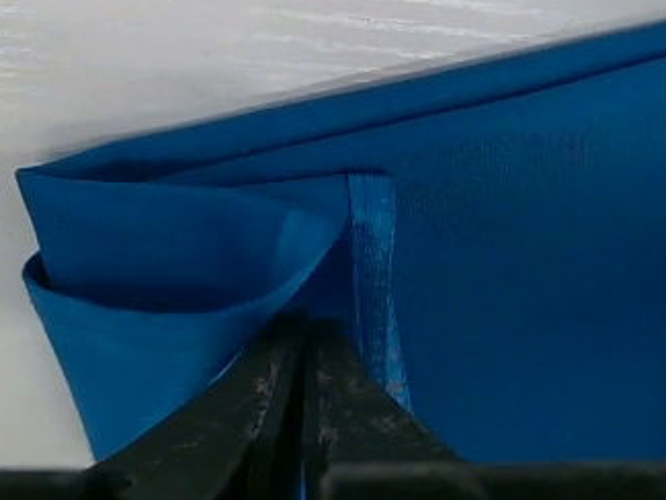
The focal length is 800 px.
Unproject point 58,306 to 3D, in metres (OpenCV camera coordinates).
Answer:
(-0.048, 0.010, 0.141)

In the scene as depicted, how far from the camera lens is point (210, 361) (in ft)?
0.441

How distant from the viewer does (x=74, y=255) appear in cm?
14.7

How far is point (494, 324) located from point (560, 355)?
22mm

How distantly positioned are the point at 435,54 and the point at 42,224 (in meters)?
0.081

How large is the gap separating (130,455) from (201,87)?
0.275ft

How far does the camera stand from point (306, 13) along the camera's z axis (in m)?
0.148

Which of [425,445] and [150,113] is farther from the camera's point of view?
[150,113]

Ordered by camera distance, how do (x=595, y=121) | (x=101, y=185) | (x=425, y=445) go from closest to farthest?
(x=425, y=445), (x=101, y=185), (x=595, y=121)

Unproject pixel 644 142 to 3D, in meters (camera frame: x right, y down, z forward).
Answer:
(0.068, -0.023, 0.173)

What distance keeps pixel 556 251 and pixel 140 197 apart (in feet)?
0.309

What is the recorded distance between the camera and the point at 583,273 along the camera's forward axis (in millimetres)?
186

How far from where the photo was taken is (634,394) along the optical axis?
0.207m

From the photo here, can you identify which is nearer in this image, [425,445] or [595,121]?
[425,445]

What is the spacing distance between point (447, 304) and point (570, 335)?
3.6 cm

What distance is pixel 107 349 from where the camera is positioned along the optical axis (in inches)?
5.52

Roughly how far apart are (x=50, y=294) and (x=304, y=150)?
0.054 metres

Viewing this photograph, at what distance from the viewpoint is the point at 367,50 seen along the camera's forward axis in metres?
0.154

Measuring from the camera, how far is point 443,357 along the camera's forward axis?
0.609 feet

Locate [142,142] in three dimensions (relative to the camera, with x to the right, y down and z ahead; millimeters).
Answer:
(-36, -20, 150)

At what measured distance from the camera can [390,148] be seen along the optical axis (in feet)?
0.523

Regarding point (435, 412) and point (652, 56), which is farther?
point (652, 56)

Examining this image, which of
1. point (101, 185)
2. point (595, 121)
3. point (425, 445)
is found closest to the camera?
point (425, 445)
